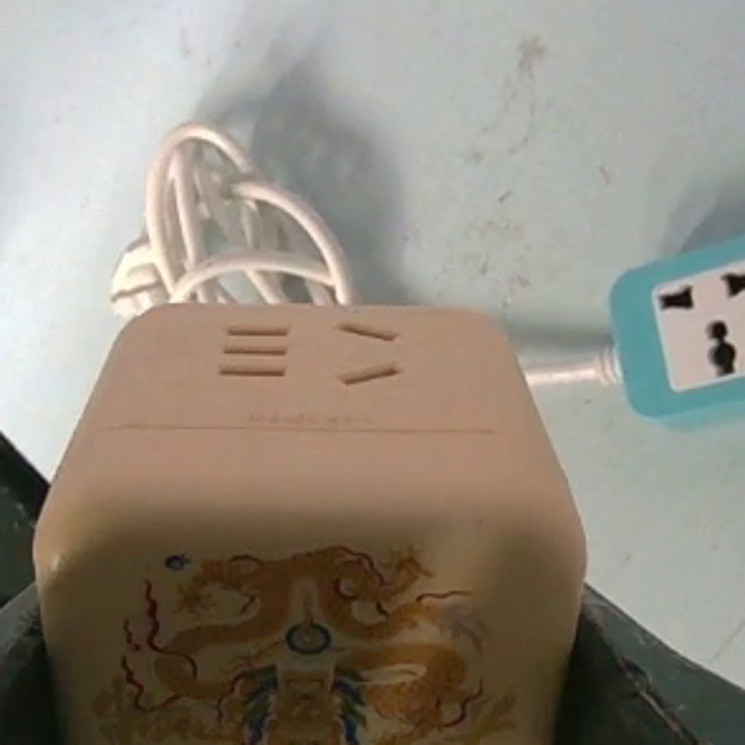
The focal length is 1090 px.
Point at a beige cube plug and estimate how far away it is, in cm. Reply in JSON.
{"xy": [309, 594], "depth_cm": 10.8}
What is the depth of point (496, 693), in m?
0.113
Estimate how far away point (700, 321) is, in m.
0.324
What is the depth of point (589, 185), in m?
0.378
